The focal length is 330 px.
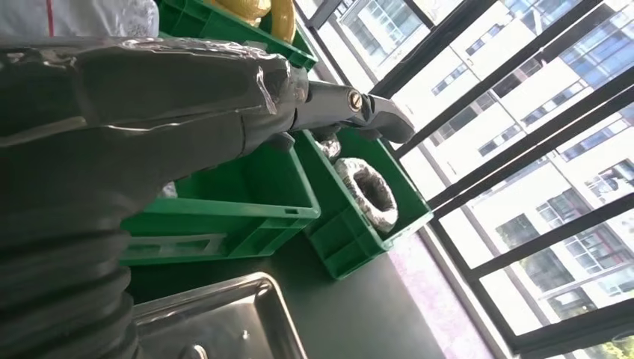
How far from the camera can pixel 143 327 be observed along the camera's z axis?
0.233 metres

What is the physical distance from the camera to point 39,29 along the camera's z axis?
0.984 feet

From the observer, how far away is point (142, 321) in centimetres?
23.3

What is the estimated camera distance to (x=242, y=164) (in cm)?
52.4
